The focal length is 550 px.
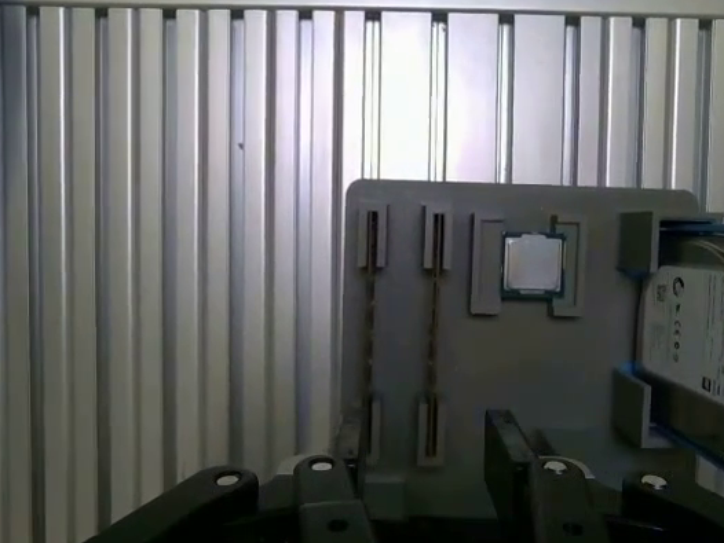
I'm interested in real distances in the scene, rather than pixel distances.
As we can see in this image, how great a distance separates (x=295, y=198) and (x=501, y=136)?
5.00 inches

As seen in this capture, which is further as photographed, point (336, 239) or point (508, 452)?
point (336, 239)

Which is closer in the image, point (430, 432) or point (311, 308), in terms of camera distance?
point (430, 432)

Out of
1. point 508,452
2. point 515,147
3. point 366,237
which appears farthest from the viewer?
point 515,147

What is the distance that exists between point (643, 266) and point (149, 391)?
0.291 meters

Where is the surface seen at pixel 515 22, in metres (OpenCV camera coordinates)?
(0.090, -0.146, 0.310)

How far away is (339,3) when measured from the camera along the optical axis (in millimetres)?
312

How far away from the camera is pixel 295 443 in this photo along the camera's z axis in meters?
0.330

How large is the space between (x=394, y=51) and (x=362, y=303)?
0.487 feet

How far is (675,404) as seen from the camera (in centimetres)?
26.8

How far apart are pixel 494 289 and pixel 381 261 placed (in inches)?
2.63

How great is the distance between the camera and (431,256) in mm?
297

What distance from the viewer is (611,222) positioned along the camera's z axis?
30.8 cm

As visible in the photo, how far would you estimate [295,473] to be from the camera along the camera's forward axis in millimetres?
111

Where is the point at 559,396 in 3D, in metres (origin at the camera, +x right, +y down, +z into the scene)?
(0.116, 0.074, 0.316)

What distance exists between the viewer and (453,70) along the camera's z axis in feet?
1.028

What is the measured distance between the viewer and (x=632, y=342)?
0.312m

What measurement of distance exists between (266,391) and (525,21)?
0.267 metres

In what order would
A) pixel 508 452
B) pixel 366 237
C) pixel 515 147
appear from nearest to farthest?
pixel 508 452 → pixel 366 237 → pixel 515 147

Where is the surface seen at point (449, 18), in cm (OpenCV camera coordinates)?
(5.1, -14.8, 31.1)

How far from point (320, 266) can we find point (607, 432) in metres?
0.197

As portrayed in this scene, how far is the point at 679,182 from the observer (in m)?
0.312
